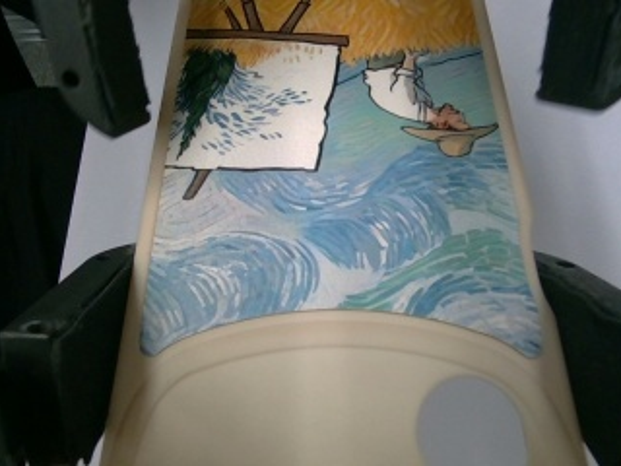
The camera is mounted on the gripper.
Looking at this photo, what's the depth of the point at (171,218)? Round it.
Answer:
7 centimetres
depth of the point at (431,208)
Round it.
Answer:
8 centimetres
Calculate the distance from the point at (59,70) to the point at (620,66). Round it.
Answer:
10 centimetres
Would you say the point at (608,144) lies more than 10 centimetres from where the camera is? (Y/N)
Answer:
Y
